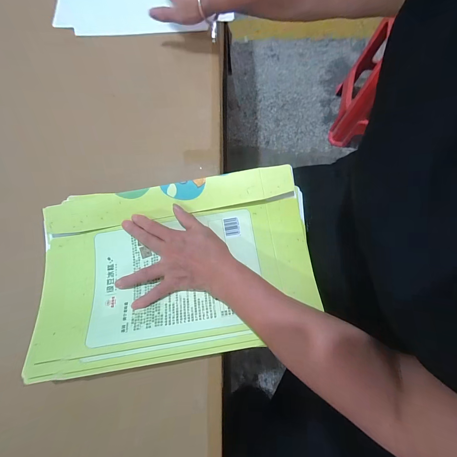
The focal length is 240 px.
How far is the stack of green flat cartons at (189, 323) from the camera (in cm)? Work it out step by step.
Opposite edges: (24, 358), (322, 306)
Real size ≈ 43.1 cm
Size in pixels = sqrt((322 - 24)^2 + (358 - 306)^2) = 303 px
Distance = focal length * real size / size in pixels = 240 * 43.1 / 303 = 34.1 cm
